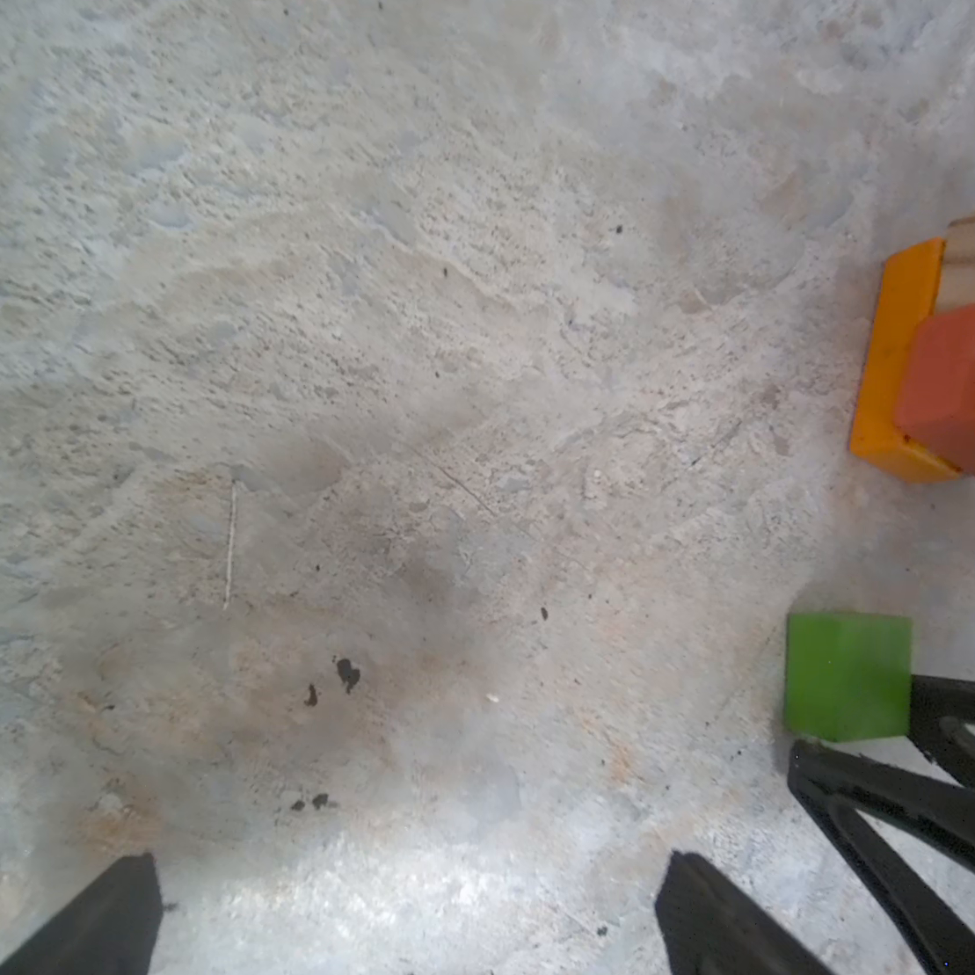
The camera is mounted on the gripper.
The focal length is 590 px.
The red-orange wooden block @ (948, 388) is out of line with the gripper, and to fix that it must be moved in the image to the left.
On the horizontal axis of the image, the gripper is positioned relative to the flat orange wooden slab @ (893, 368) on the left.
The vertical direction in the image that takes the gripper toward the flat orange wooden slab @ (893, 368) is up.
